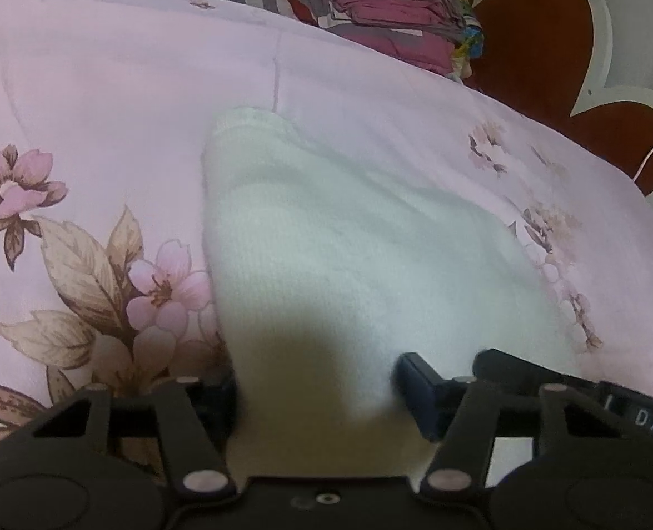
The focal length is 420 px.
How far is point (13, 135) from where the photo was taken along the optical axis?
148 millimetres

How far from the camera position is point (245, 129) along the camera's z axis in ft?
0.636

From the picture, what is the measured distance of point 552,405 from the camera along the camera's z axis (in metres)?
0.083

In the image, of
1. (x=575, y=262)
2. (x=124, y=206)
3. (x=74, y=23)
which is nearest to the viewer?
(x=124, y=206)

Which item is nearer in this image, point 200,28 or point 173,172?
point 173,172

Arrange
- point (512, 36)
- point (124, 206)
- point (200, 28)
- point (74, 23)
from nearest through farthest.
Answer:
point (124, 206) → point (74, 23) → point (200, 28) → point (512, 36)

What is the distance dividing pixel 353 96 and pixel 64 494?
0.319 m

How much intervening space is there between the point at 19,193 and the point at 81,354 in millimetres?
79

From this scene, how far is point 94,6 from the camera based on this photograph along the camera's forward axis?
0.229 metres

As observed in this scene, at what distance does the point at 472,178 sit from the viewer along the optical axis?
0.341 m

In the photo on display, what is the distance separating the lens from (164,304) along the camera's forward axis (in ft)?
0.506

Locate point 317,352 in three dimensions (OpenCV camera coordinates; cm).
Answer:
(-0.3, 3.1, 14.2)

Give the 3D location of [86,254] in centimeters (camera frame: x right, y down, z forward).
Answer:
(-9.5, -0.4, 14.5)

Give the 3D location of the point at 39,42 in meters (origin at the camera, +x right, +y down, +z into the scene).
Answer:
(-0.183, -0.141, 0.186)

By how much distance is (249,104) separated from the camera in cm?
24.3

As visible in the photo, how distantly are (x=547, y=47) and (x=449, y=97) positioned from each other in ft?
3.327

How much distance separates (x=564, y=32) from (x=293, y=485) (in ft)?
4.701

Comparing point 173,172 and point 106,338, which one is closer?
point 106,338

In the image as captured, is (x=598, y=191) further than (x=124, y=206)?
Yes

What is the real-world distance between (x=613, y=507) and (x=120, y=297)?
0.535 ft

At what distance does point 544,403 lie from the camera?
0.085 metres

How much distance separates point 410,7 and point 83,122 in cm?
120.6

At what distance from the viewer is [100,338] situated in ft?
0.442
